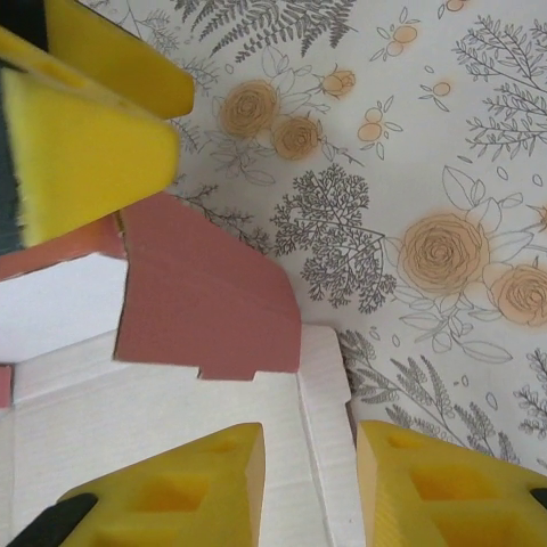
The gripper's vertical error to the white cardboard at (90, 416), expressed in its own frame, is 11 cm down.
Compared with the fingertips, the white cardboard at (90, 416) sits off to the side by 12 cm left.
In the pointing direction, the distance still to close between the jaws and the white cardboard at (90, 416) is 13 cm.
